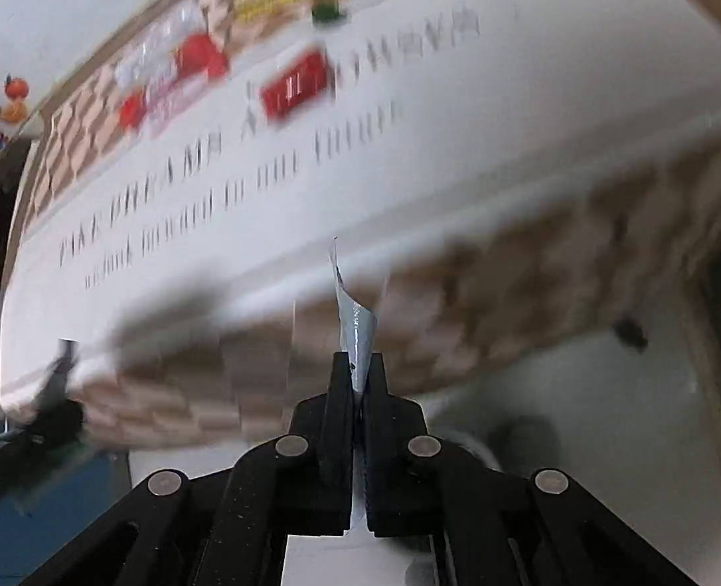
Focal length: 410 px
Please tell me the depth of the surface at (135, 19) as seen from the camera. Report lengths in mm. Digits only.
487
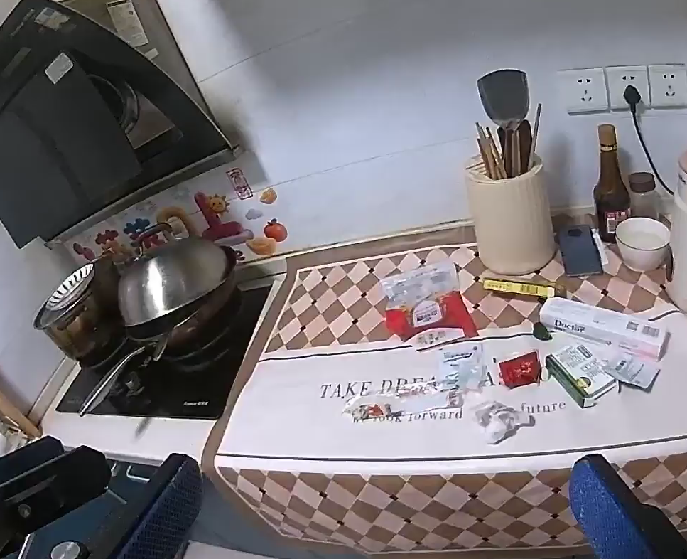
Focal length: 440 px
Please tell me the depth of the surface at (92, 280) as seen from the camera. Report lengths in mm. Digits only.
1027
